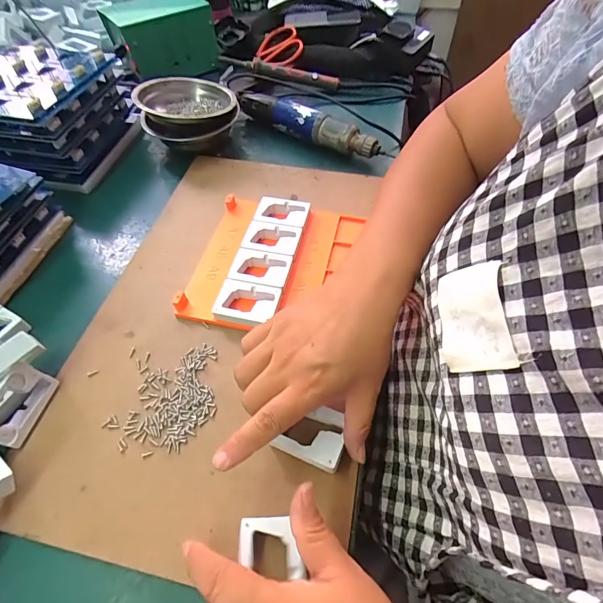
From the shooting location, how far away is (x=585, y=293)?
16.6cm

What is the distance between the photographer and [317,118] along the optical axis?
48.3 cm

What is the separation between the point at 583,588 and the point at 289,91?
61.5 cm

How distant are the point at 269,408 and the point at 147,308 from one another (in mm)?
196

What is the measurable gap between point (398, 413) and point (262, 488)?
123 millimetres

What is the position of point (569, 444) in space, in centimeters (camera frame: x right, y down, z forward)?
(11.4, 6.1, 15.8)

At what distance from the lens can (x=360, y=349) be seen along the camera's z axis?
0.246 metres

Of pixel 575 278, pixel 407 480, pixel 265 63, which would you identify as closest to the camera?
pixel 575 278

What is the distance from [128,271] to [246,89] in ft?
1.093

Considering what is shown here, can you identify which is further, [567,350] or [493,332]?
[493,332]

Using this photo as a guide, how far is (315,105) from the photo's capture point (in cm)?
56.0

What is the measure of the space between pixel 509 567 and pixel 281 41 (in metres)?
0.686

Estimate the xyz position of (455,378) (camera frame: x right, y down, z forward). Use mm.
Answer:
(86, 43, 209)

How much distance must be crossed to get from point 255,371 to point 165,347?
122 mm

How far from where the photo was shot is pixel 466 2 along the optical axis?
0.714 metres

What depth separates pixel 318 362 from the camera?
0.792 feet

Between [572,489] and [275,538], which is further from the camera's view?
[275,538]

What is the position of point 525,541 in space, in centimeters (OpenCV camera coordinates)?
(10.2, 10.9, 16.9)

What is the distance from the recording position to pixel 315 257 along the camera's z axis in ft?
1.288

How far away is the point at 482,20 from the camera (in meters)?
0.758

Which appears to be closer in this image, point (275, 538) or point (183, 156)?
point (275, 538)

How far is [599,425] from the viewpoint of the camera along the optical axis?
152mm

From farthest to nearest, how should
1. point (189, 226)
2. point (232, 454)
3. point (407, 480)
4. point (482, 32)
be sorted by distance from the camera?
1. point (482, 32)
2. point (189, 226)
3. point (407, 480)
4. point (232, 454)
